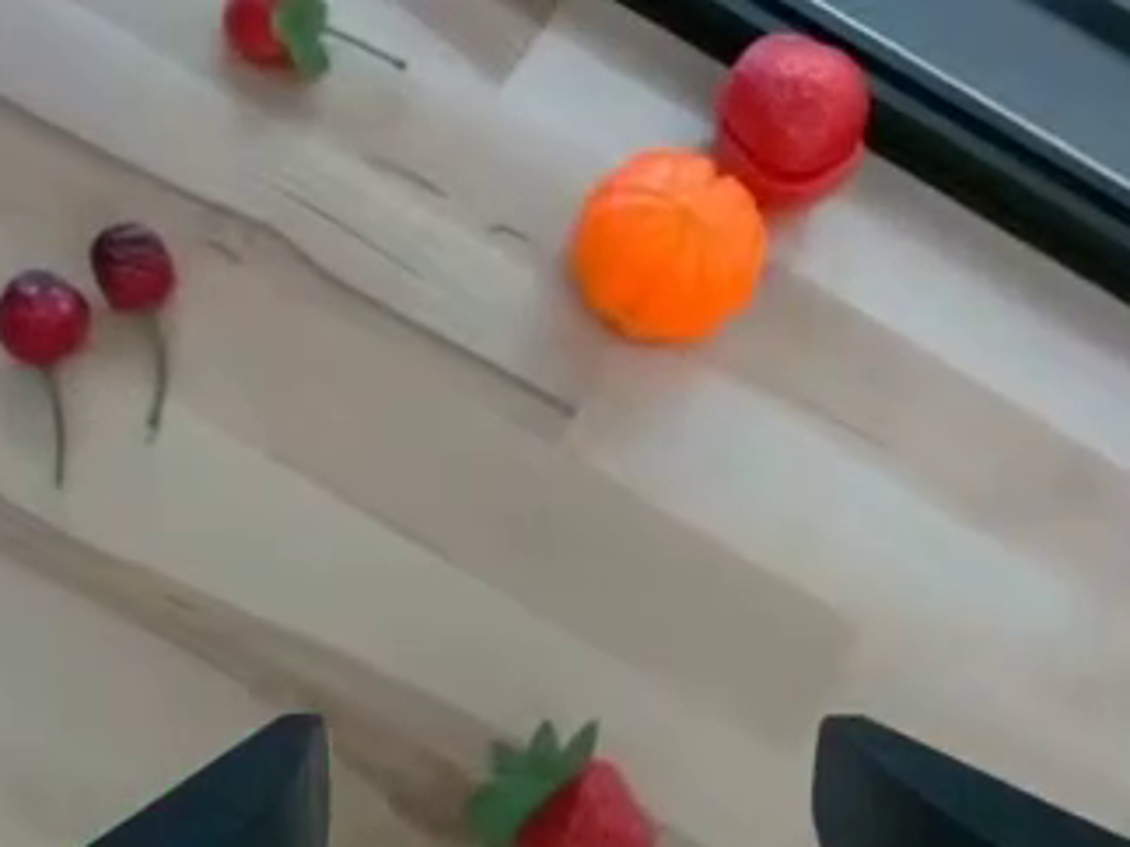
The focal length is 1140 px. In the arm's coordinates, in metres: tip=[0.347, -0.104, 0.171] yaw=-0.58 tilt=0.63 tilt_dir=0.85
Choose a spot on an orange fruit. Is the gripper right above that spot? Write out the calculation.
Orange fruit: pixel (666, 246)
Going straight down, the gripper lands at: (463, 831)
Offset right in the picture ≈ 0.049 m
Offset up in the picture ≈ 0.147 m
Picture right, in the arm's axes = (cos(yaw), sin(yaw)) = (cos(-0.58), sin(-0.58)) = (0.836, -0.548)
Picture up, in the arm's axes = (-sin(yaw), cos(yaw)) = (0.548, 0.836)
Move = offset right × picture right + offset up × picture up = 0.049 × (0.836, -0.548) + 0.147 × (0.548, 0.836) = (0.122, 0.096) m
Goal = tip + move = (0.347, -0.104) + (0.122, 0.096) = (0.469, -0.008) m
Distance to move = √(0.122² + 0.096²) = 0.155 m
Lined up (within 0.02 m)? 0.155 ≥ 0.02, so no
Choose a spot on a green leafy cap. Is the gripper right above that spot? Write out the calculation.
Green leafy cap: pixel (537, 768)
Going straight down, the gripper lands at: (463, 831)
Offset right in the picture ≈ 0.016 m
Offset up in the picture ≈ 0.014 m
Picture right, in the arm's axes = (cos(yaw), sin(yaw)) = (cos(-0.58), sin(-0.58)) = (0.836, -0.548)
Picture up, in the arm's axes = (-sin(yaw), cos(yaw)) = (0.548, 0.836)
Move = offset right × picture right + offset up × picture up = 0.016 × (0.836, -0.548) + 0.014 × (0.548, 0.836) = (0.021, 0.003) m
Goal = tip + move = (0.347, -0.104) + (0.021, 0.003) = (0.368, -0.101) m
Distance to move = √(0.021² + 0.003²) = 0.021 m
Lined up (within 0.02 m)? 0.021 ≥ 0.02, so no
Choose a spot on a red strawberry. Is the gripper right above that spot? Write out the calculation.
Red strawberry: pixel (278, 12)
Going straight down, the gripper lands at: (463, 831)
Offset right in the picture ≈ -0.055 m
Offset up in the picture ≈ 0.219 m
Picture right, in the arm's axes = (cos(yaw), sin(yaw)) = (cos(-0.58), sin(-0.58)) = (0.836, -0.548)
Picture up, in the arm's axes = (-sin(yaw), cos(yaw)) = (0.548, 0.836)
Move = offset right × picture right + offset up × picture up = -0.055 × (0.836, -0.548) + 0.219 × (0.548, 0.836) = (0.074, 0.213) m
Goal = tip + move = (0.347, -0.104) + (0.074, 0.213) = (0.421, 0.109) m
Distance to move = √(0.074² + 0.213²) = 0.225 m
Lined up (within 0.02 m)? 0.225 ≥ 0.02, so no
